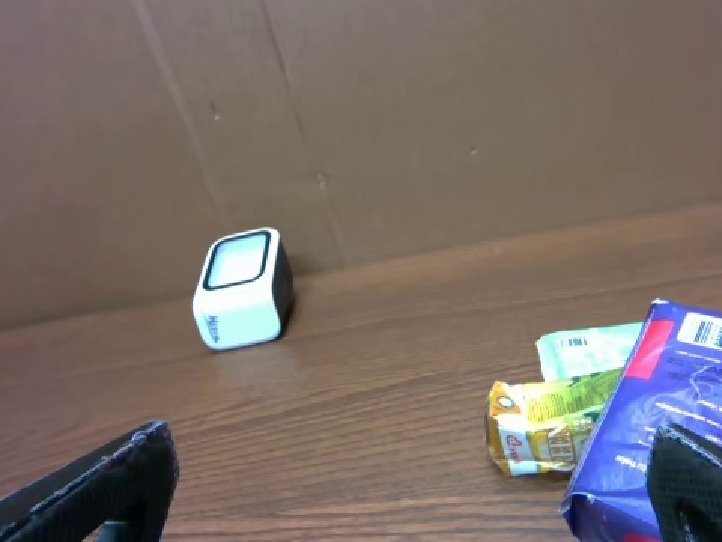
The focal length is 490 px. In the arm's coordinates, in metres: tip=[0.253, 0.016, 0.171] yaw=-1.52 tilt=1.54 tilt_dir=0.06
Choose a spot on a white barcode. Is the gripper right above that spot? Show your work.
White barcode: pixel (719, 333)
Going straight down, the gripper lands: below the picture
Offset right in the picture: about 0.126 m
Offset up in the picture: about 0.114 m
Picture right, in the arm's axes = (cos(yaw), sin(yaw)) = (cos(-1.52), sin(-1.52)) = (0.051, -0.999)
Picture up, in the arm's axes = (-sin(yaw), cos(yaw)) = (0.999, 0.051)
Move = offset right * picture right + offset up * picture up = 0.126 * (0.051, -0.999) + 0.114 * (0.999, 0.051) = (0.120, -0.120) m
Goal = tip + move = (0.253, 0.016) + (0.120, -0.120) = (0.373, -0.104) m
Distance to move = sqrt(0.120^2 + (-0.120)^2) = 0.170 m
Lined up (within 0.02 m)? 0.170 >= 0.02, so no
